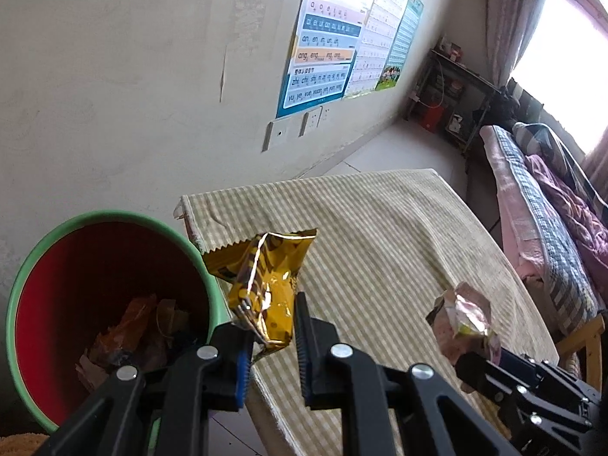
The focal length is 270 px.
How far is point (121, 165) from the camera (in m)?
0.367
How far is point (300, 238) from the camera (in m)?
0.119
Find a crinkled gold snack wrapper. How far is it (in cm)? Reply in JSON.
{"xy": [261, 266], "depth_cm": 9.9}
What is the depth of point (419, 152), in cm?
163.8
